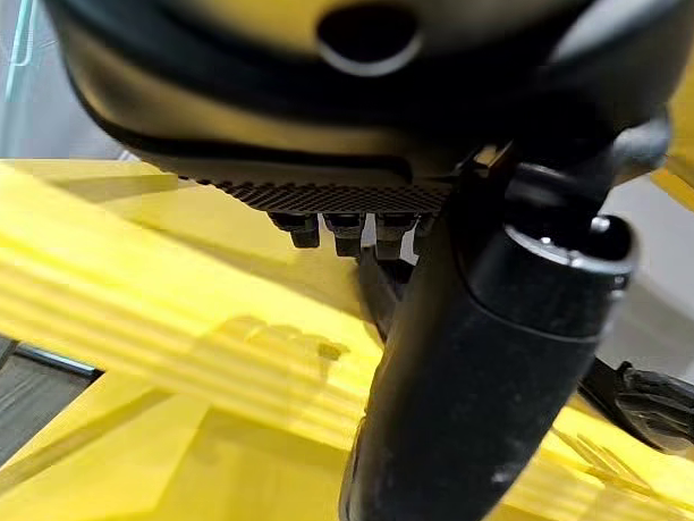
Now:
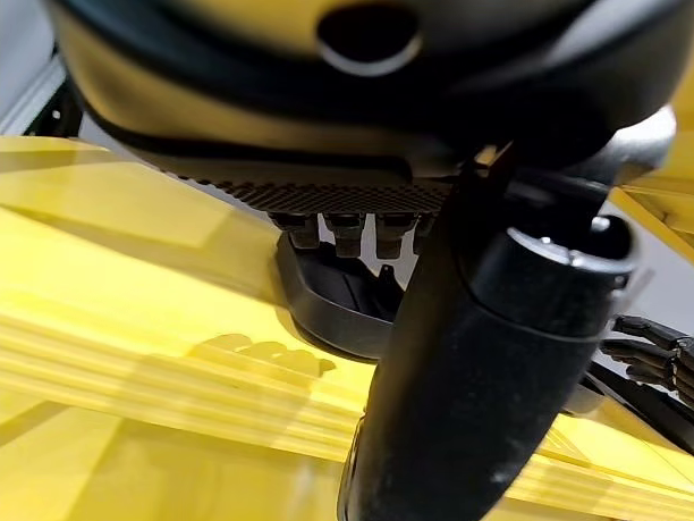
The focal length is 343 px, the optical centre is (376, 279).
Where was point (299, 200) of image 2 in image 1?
on the gripper
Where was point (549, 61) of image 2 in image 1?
on the gripper
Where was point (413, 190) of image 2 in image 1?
on the gripper
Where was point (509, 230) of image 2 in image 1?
on the gripper
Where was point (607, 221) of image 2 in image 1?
on the gripper
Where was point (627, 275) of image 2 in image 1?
on the gripper
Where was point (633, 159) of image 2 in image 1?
on the gripper
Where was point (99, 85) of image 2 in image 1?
on the gripper
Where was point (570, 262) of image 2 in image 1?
on the gripper
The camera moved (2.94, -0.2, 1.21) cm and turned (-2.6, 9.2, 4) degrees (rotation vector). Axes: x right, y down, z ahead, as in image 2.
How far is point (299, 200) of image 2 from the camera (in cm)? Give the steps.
In image 1: it moves with the camera, so can't triangulate
Estimated depth ≈ 8.8 cm
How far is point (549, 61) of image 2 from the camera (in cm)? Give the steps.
In image 1: it moves with the camera, so can't triangulate
Estimated depth ≈ 4.6 cm
